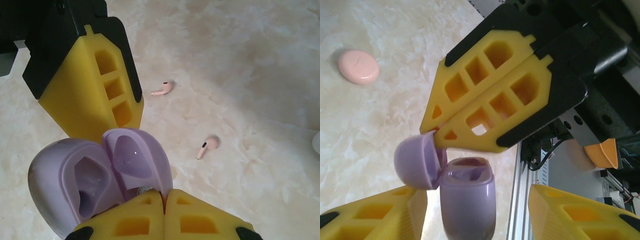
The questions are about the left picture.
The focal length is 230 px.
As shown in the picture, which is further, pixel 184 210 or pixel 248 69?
pixel 248 69

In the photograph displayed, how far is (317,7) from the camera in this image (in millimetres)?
318

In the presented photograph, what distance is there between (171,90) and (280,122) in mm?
151

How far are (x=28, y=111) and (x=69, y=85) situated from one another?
34.0 centimetres

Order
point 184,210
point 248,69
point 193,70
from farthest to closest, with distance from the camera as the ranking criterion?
1. point 193,70
2. point 248,69
3. point 184,210

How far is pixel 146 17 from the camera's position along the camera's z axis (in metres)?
0.395

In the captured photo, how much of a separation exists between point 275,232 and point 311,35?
0.262 meters

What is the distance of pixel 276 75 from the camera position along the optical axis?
299mm

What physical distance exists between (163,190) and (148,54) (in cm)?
31.3

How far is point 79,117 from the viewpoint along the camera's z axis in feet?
0.352

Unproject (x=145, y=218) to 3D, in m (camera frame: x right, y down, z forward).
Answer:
(-0.005, 0.030, 0.070)

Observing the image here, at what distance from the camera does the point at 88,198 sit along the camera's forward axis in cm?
8.0

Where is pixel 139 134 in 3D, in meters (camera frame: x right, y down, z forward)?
(-0.007, 0.005, 0.082)

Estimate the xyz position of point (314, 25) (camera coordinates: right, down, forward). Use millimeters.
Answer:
(217, -134, 310)

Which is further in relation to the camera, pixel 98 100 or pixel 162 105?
pixel 162 105

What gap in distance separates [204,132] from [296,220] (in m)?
0.140

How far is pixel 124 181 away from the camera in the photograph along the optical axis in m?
0.090

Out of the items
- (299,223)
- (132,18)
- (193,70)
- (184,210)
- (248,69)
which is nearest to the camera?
(184,210)

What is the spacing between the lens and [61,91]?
10.7cm

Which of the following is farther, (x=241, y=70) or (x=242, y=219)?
(x=241, y=70)

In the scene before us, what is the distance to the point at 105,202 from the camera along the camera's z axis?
0.083 metres

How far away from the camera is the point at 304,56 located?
0.298 metres

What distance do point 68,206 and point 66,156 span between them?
1.6 cm
